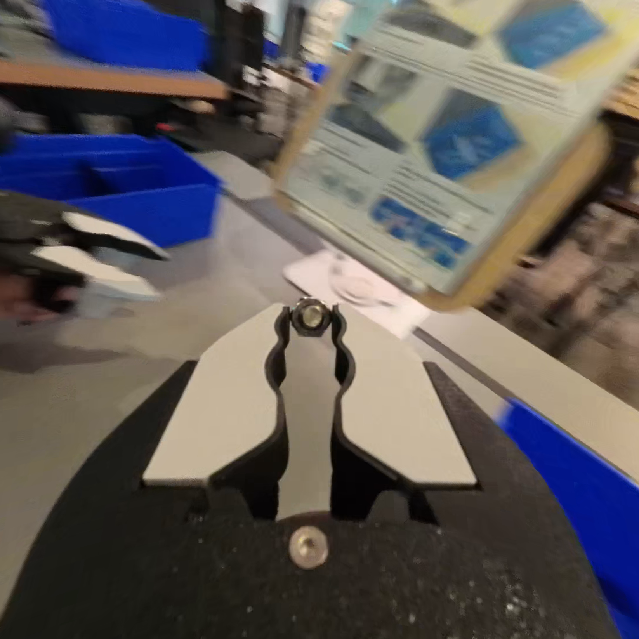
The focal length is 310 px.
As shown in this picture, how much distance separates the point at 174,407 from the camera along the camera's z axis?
0.08 metres

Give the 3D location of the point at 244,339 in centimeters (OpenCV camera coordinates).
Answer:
(-2.5, 0.7, 10.2)

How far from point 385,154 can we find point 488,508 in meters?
0.41

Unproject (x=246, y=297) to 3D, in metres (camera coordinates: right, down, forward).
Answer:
(-0.113, -0.033, 0.478)

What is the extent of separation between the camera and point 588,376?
5.870 feet

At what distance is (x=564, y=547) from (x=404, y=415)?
3.5cm

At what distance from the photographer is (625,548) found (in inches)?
11.08

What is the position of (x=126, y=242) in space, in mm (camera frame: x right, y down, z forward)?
(-202, -79, 323)

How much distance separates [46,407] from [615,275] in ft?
8.27

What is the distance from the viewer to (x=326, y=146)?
1.413ft

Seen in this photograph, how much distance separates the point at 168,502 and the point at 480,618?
0.174 ft

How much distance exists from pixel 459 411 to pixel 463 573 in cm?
3.8

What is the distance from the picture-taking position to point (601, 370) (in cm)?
185.8

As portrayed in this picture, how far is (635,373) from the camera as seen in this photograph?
1927 mm

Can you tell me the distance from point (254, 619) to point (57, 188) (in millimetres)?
690

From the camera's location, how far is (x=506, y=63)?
349mm

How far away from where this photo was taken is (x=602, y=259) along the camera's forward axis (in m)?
1.90

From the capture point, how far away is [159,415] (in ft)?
0.24
